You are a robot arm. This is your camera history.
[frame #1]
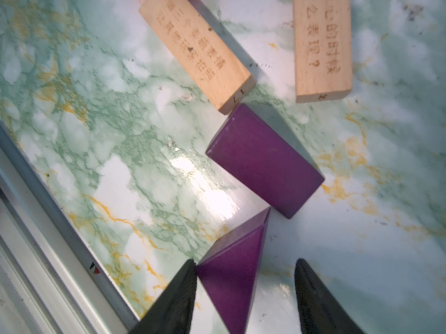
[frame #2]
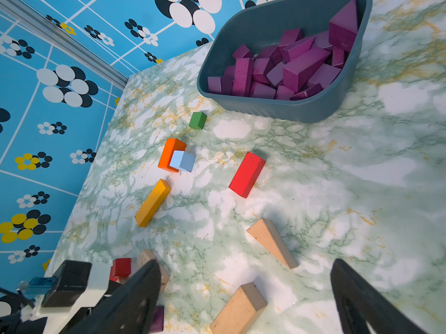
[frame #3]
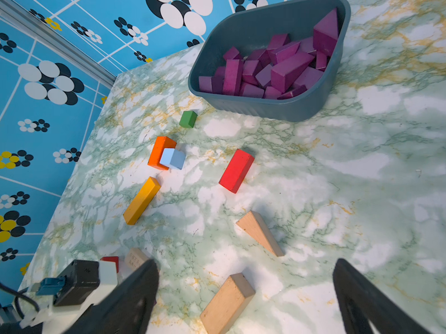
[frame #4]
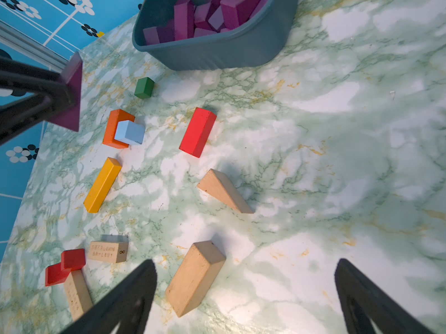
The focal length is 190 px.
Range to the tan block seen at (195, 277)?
0.183 meters.
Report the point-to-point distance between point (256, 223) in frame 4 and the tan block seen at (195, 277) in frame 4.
0.076 meters.
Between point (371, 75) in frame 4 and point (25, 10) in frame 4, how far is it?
0.817 meters.
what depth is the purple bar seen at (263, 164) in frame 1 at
0.094 meters.
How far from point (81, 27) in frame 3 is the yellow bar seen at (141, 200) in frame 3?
0.552 meters.
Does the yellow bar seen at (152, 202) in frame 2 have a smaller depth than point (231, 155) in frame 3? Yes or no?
No.
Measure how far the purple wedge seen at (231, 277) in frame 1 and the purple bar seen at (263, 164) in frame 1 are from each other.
0.052 meters.
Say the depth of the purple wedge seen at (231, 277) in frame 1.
0.087 meters.
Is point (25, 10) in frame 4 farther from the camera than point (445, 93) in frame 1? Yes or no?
Yes.
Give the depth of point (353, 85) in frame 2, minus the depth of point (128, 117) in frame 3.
-0.316 meters.
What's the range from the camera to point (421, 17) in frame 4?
0.156 meters.
